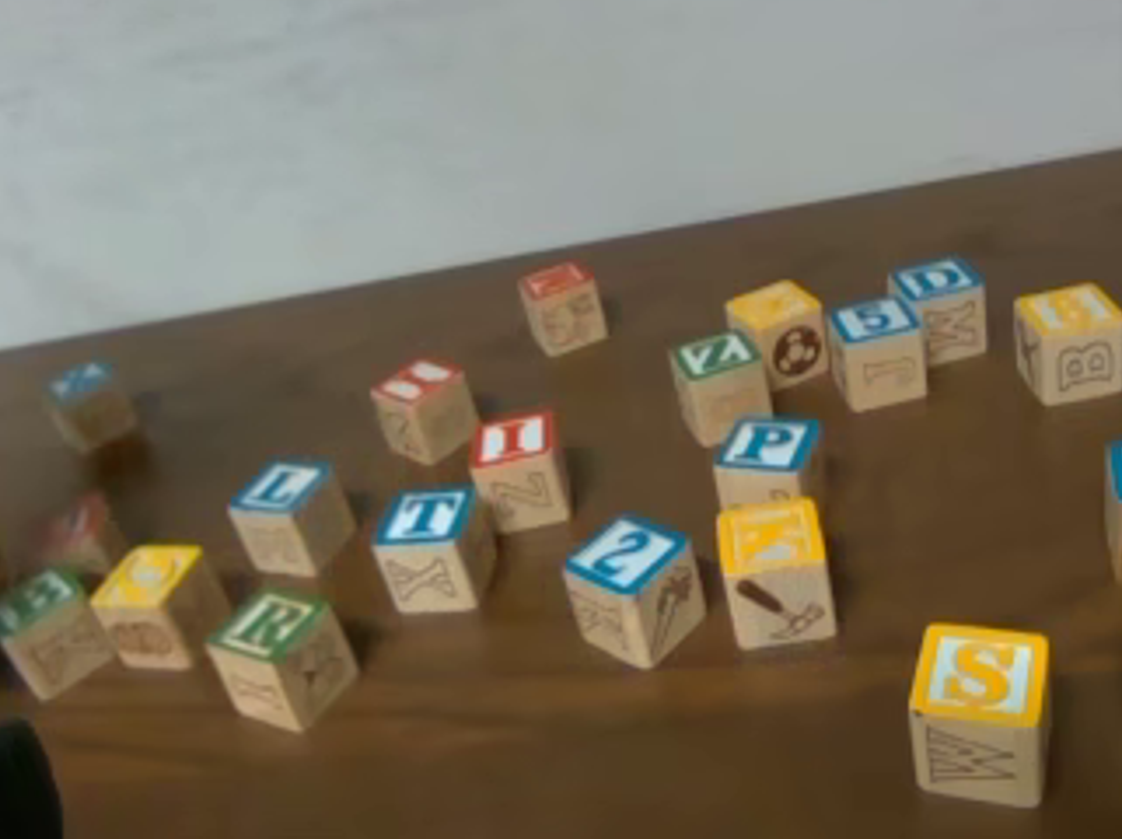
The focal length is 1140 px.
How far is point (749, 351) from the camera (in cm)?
43.1
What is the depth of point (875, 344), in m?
0.422
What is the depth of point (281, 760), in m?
0.344
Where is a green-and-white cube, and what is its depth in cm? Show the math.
Pixel: (284, 662)
Edge pixels: (236, 703), (334, 613)
Span in pixels = √((334 - 236)² + (703 - 613)²) = 133 px
Real span ≈ 4.3 cm
Depth = focal length · real span / span in pixels = 1140 · 4.3 / 133 = 36.9 cm
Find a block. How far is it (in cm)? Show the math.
Pixel: (983, 665)
Edge pixels: (971, 798), (990, 631)
Span in pixels = √((990 - 971)² + (798 - 631)²) = 168 px
Real span ≈ 4.1 cm
Depth = focal length · real span / span in pixels = 1140 · 4.1 / 168 = 27.8 cm
